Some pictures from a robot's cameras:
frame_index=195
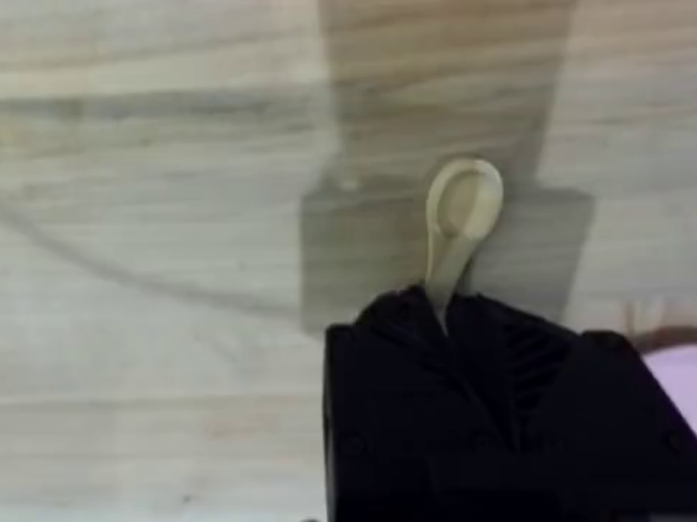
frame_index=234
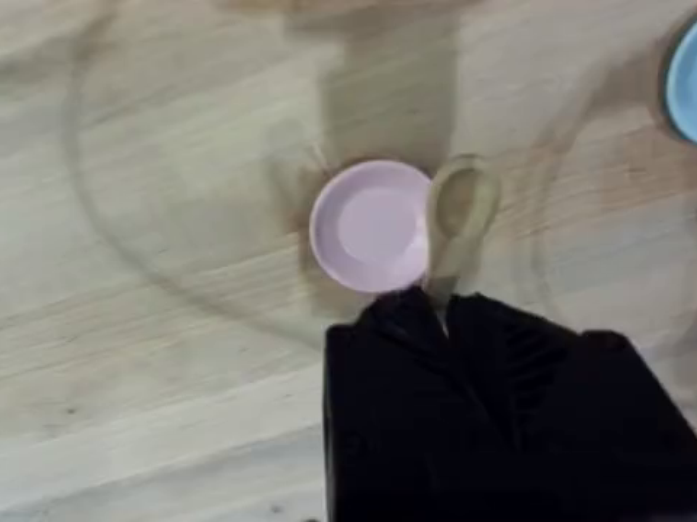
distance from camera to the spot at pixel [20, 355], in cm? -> 32.1 centimetres.
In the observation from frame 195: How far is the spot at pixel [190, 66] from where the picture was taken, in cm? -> 16.3 centimetres.
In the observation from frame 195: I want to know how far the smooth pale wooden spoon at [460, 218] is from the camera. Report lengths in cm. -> 20.4 centimetres.
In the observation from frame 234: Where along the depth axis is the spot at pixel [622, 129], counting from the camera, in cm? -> 30.8 centimetres.
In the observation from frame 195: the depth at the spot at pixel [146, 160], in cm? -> 17.7 centimetres.
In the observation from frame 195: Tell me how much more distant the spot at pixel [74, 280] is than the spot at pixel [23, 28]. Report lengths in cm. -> 4.7 centimetres.
